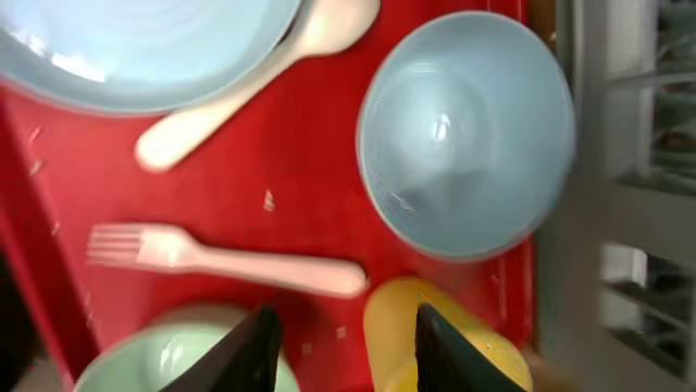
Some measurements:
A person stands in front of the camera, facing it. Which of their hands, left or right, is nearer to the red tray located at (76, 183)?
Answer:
right
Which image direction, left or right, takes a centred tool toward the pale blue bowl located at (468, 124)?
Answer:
right
